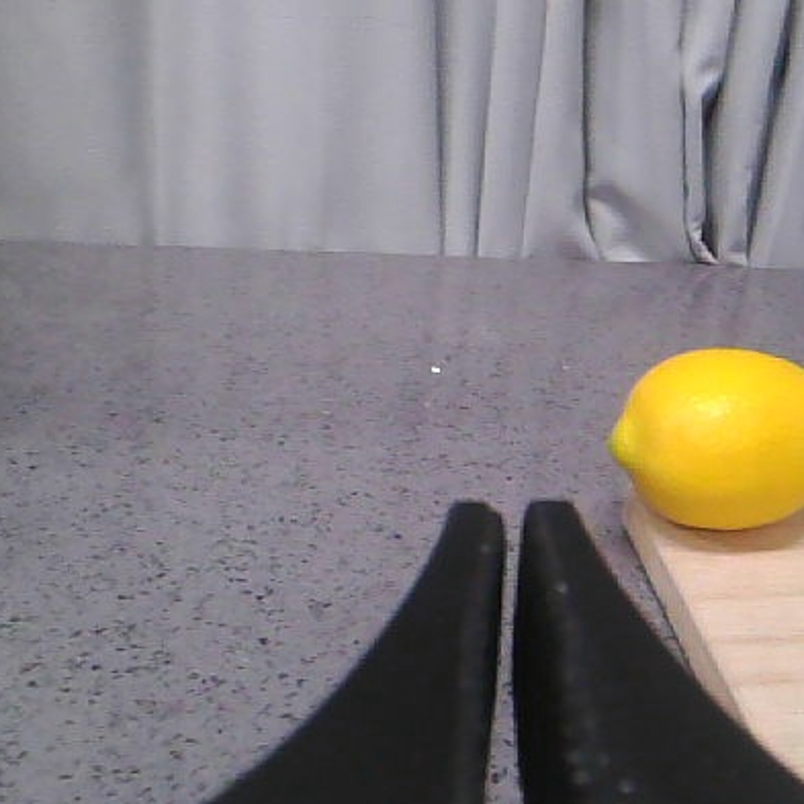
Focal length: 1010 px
(1) How broad is the lemon at 729,438? (in millimeters) A rough figure will do. Return JSON.
Solution: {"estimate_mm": 76}
(2) what is distance of the lemon at 729,438 to the camera
(in millimeters) A rough figure will do. Return JSON.
Solution: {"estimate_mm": 342}
